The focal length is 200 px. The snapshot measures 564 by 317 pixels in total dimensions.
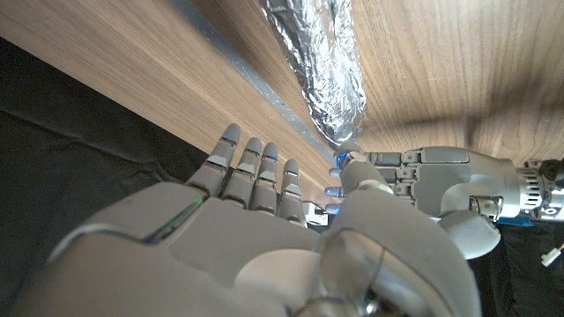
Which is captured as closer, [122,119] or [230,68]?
[230,68]

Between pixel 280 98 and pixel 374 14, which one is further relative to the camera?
pixel 280 98

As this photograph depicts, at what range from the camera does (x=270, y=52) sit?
8.66 inches

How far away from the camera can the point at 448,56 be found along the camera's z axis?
0.635ft

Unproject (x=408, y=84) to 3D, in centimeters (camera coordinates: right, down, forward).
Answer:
(14.3, -8.7, 22.8)

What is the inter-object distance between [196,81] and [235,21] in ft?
0.366

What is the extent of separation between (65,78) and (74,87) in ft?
0.047

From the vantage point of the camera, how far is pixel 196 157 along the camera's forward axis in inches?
19.05

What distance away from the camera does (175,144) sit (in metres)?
0.449

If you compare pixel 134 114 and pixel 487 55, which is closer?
pixel 487 55

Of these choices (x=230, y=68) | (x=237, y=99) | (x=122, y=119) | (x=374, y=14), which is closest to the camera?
(x=374, y=14)

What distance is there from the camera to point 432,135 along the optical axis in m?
0.295

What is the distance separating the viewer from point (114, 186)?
34.1 cm

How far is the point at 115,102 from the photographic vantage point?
367mm

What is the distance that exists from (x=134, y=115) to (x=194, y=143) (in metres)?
0.117

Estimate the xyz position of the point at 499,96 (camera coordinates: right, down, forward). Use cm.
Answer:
(24.2, -7.2, 22.2)

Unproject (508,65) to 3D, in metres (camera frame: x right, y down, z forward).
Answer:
(0.219, -0.090, 0.192)

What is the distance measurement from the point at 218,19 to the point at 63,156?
31.5cm

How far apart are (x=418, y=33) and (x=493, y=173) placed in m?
0.169

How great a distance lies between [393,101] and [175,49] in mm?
277

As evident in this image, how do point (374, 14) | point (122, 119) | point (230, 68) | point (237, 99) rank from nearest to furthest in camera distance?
point (374, 14) → point (230, 68) → point (237, 99) → point (122, 119)

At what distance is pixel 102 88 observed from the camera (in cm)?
32.1

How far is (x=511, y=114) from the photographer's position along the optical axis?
24.0 centimetres
